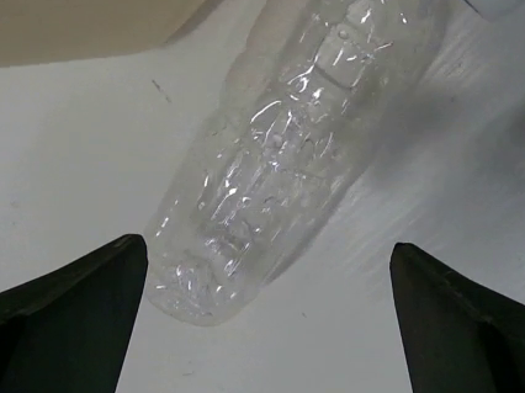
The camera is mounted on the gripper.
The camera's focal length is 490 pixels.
the bottle at <348, 31> approach depth from fingertips	8.4 cm.
the bottle at <348, 31> lateral offset relative to the gripper	Right 2.9 cm.
